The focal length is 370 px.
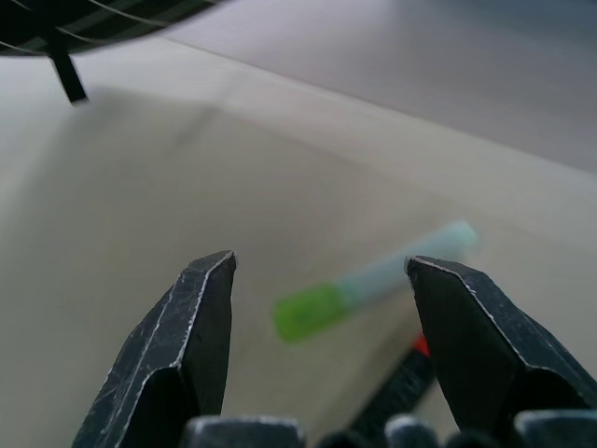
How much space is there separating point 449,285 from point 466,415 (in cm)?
2.6

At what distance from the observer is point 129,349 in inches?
2.43

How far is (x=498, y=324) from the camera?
0.211 feet

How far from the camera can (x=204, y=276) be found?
0.248ft

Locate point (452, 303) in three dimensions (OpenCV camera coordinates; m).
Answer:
(0.034, 0.017, 0.077)

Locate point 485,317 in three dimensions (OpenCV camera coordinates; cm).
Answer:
(3.5, 1.7, 6.7)

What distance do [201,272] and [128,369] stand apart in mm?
24

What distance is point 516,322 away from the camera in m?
0.065

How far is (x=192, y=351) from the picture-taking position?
62 millimetres

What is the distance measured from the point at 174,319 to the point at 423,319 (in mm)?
62

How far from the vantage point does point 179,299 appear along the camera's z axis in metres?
0.070

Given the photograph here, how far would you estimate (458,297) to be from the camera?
75 millimetres

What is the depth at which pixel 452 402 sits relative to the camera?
2.99 inches
